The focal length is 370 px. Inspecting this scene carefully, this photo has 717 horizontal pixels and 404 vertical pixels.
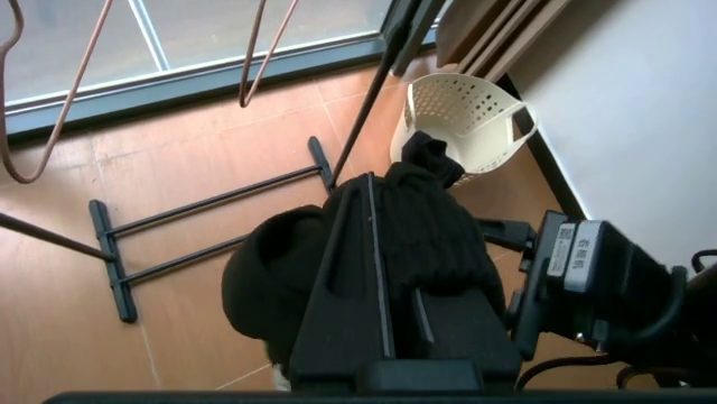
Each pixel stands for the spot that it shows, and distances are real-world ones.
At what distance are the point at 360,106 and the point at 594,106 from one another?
0.881m

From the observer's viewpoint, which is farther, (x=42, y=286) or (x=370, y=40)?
(x=370, y=40)

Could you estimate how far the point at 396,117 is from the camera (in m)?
1.554

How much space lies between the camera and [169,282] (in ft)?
3.750

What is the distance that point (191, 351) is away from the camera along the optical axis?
3.571 ft

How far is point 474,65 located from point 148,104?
1.254 metres

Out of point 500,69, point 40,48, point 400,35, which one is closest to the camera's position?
point 400,35

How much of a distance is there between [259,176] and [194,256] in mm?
348

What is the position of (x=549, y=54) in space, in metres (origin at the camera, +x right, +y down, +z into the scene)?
(0.765, -0.585, 1.446)

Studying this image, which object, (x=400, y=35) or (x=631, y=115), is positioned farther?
(x=631, y=115)

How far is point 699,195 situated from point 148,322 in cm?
171.9

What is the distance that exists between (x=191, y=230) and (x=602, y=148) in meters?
1.507

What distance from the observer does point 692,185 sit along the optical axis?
1.125 metres

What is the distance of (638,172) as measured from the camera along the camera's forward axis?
1269 millimetres

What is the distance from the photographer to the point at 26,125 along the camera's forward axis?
115.4 cm

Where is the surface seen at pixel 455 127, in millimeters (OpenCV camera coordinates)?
(411, -310, 1522)

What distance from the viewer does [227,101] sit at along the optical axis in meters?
1.406

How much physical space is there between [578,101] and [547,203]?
0.451 m

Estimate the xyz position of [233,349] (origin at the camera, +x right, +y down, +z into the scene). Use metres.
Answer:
(-0.375, 0.449, 1.114)

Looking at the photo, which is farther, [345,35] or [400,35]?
[345,35]

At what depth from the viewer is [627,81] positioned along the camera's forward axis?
1.202 meters

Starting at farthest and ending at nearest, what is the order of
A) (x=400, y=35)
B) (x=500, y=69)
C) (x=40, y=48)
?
(x=500, y=69), (x=40, y=48), (x=400, y=35)

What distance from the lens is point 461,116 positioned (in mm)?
1472
